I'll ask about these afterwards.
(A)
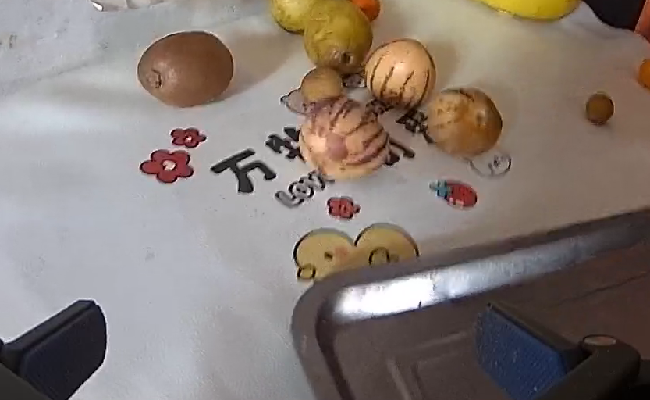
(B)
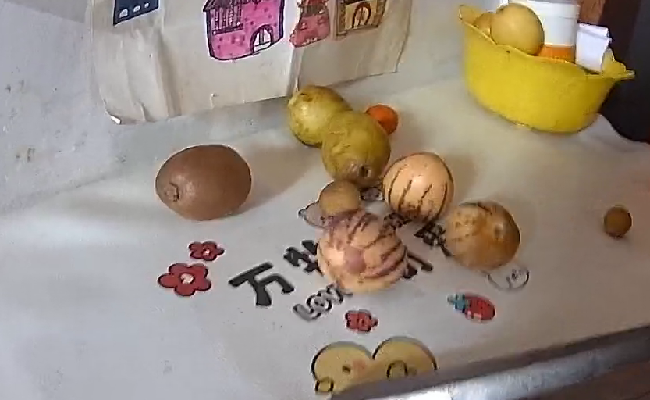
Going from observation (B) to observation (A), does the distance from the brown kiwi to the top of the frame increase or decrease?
decrease
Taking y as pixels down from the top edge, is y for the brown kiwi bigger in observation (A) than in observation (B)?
no
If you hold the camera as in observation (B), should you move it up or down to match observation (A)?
down
